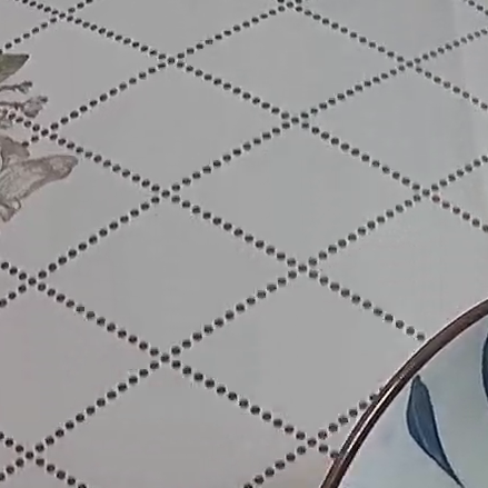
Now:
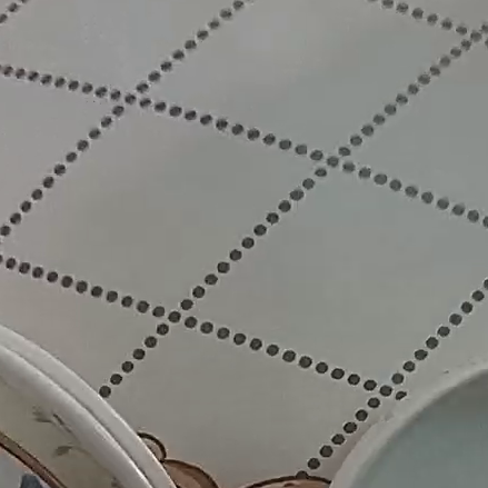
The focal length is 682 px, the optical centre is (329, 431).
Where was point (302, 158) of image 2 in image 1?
out of view
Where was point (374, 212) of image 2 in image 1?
out of view
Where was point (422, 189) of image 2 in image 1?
out of view
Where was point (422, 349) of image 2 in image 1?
out of view
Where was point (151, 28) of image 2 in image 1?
out of view
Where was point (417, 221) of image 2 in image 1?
out of view
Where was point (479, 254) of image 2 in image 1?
out of view
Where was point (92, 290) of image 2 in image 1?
out of view
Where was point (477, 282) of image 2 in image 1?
out of view
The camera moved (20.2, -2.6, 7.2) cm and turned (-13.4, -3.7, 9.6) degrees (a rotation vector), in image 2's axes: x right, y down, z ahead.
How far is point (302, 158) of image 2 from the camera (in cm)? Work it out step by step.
Match in image 1: out of view, so can't triangulate
Estimated depth ≈ 17.5 cm
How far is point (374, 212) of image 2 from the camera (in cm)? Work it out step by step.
Match in image 1: out of view, so can't triangulate
Estimated depth ≈ 17.8 cm
